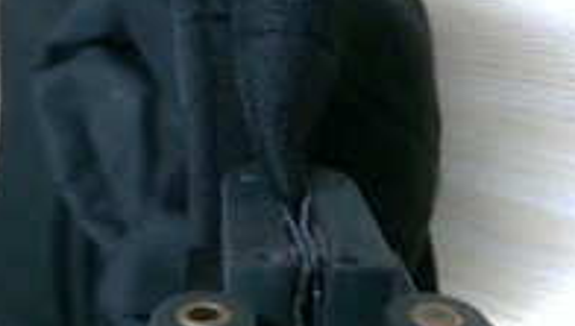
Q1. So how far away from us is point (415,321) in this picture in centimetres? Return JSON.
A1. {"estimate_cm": 7.3}

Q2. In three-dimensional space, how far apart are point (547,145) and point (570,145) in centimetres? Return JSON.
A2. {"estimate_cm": 0.7}

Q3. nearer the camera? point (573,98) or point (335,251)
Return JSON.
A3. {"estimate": "point (335,251)"}

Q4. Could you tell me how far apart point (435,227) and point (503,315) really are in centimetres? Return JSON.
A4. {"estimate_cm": 3.5}

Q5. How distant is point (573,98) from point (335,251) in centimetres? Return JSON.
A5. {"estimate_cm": 14.6}

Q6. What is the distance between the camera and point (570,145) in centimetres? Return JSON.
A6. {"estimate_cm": 20.1}

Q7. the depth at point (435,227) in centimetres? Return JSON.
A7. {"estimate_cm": 22.6}

